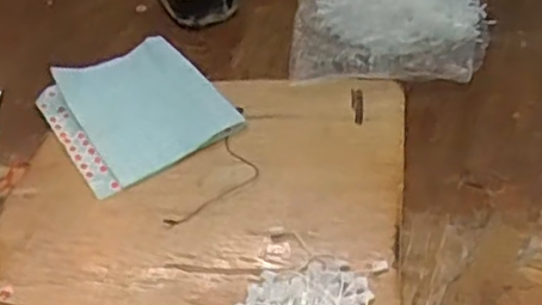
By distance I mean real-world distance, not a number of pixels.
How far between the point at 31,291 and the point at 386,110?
0.923 feet

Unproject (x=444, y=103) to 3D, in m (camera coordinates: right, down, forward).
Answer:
(0.140, -0.039, 0.559)

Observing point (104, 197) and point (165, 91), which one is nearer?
point (104, 197)

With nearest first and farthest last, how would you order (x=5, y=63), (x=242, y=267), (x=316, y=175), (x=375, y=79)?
(x=242, y=267) → (x=316, y=175) → (x=375, y=79) → (x=5, y=63)

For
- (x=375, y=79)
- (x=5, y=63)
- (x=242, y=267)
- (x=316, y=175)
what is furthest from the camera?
(x=5, y=63)

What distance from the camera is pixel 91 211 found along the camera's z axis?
0.525 m

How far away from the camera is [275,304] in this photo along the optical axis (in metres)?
0.425

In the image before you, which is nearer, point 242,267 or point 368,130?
point 242,267

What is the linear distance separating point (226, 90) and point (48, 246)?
191mm

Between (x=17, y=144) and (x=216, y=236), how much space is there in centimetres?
21.0

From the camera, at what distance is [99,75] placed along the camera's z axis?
63.7cm

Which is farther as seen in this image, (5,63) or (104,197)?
(5,63)

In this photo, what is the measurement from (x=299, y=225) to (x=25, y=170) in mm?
228

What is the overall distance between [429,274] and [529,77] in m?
0.217

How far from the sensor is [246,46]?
660 millimetres

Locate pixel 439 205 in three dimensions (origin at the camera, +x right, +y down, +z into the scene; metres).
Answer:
(0.117, 0.036, 0.484)

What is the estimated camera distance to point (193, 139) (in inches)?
22.05

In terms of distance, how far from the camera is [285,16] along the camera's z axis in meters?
0.681

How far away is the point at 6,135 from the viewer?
614mm

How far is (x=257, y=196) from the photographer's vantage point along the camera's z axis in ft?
1.666

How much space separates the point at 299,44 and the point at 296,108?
0.073 m

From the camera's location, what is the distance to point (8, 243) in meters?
0.514

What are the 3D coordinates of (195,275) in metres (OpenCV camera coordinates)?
(-0.047, 0.078, 0.468)
